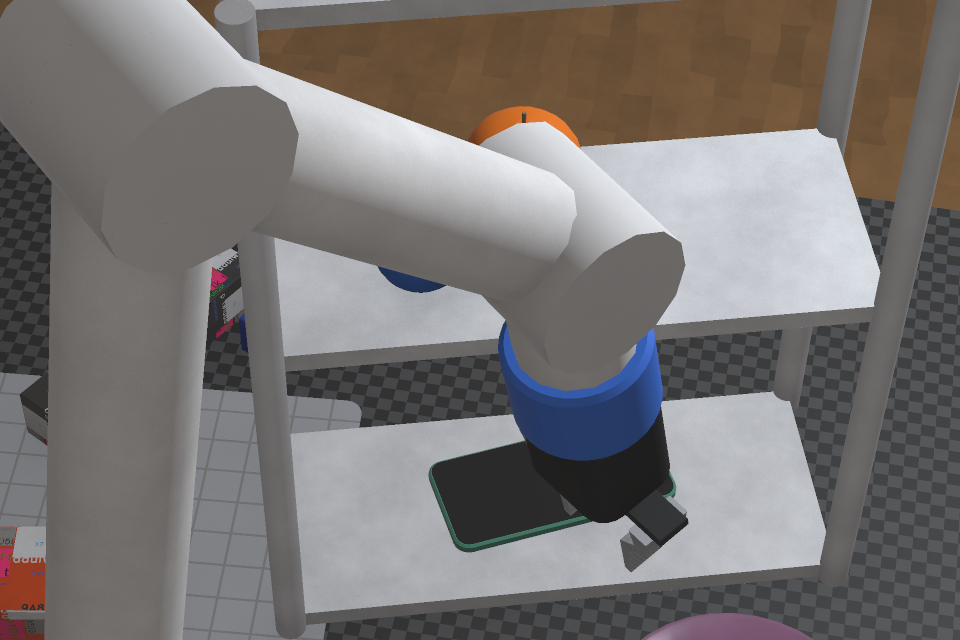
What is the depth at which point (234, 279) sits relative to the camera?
1.648 m

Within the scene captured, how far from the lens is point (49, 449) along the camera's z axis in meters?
0.871

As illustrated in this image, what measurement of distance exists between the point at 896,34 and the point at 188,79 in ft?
7.569

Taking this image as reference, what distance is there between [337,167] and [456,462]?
766 millimetres

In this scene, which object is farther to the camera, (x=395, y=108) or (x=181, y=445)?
(x=395, y=108)

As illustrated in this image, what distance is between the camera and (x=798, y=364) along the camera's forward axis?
5.204 ft

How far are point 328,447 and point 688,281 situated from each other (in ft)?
1.161

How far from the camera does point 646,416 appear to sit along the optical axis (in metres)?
1.054

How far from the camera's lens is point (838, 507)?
4.801 ft

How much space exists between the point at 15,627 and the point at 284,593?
7.83 inches

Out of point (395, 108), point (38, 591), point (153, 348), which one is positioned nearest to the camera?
point (153, 348)

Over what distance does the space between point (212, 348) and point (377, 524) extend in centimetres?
21.3

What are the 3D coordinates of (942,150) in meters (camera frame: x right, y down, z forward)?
(0.252, -0.092, 1.225)

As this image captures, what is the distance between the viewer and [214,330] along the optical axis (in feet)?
5.441

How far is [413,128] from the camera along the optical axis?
0.870m

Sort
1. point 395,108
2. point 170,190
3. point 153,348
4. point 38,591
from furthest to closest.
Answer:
point 395,108, point 38,591, point 153,348, point 170,190

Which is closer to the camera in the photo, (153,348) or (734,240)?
(153,348)

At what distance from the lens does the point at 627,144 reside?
141.7 centimetres

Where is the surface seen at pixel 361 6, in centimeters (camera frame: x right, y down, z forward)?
(-5.8, -15.5, 111.0)

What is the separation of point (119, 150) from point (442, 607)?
82.4 centimetres

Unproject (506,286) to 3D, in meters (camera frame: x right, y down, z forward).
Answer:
(0.011, -0.014, 0.931)

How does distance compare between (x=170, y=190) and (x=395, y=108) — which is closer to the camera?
(x=170, y=190)

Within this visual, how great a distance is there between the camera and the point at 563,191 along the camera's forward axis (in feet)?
3.104
